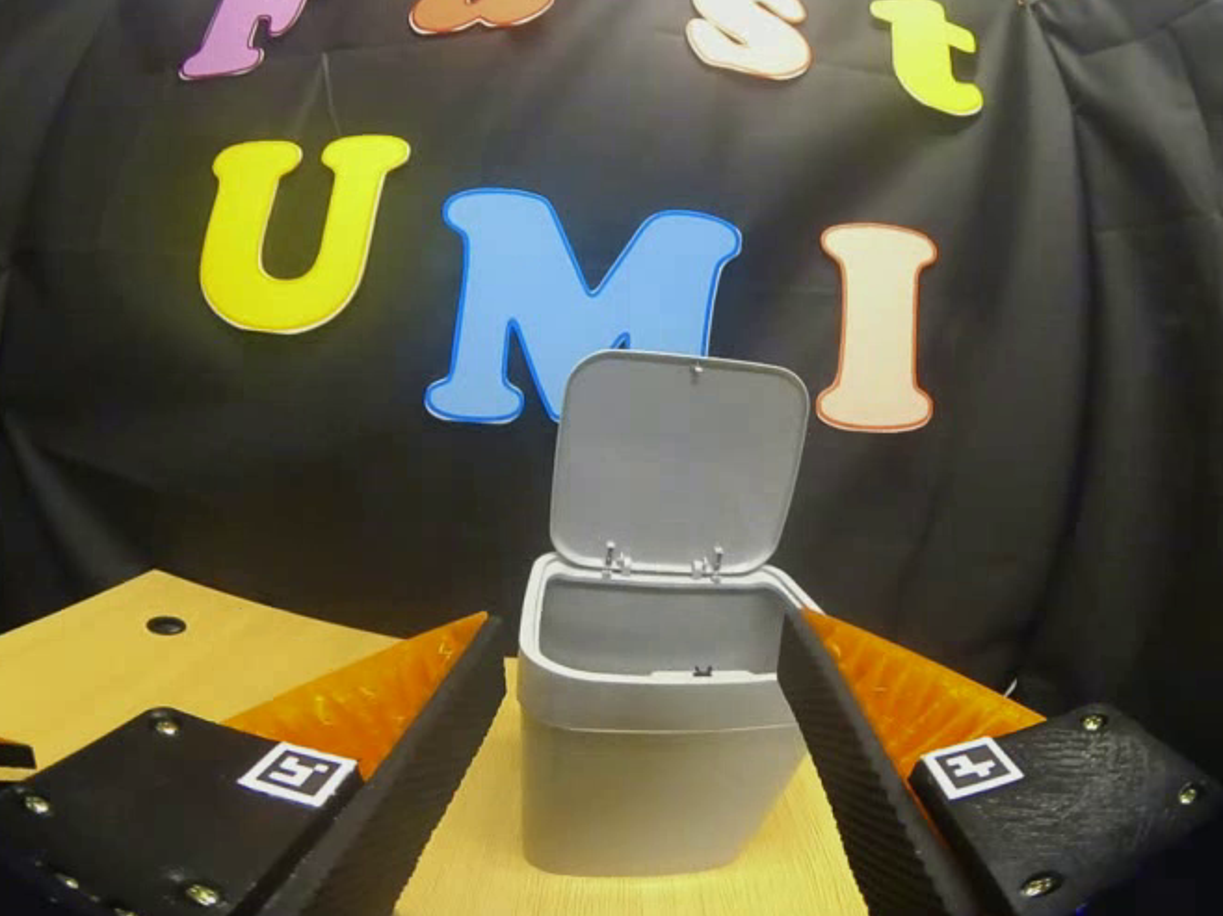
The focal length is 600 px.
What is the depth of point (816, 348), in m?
0.69
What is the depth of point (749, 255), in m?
0.69
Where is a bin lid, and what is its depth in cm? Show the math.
Pixel: (681, 420)
Opposite edges: (557, 454), (796, 475)
Size in the image = sqrt((796 - 557)^2 + (475 - 454)^2) = 240 px
Physical size: about 19.3 cm
Depth = focal length * physical size / size in the image = 600 * 19.3 / 240 = 48.2 cm
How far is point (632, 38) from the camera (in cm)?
69.2
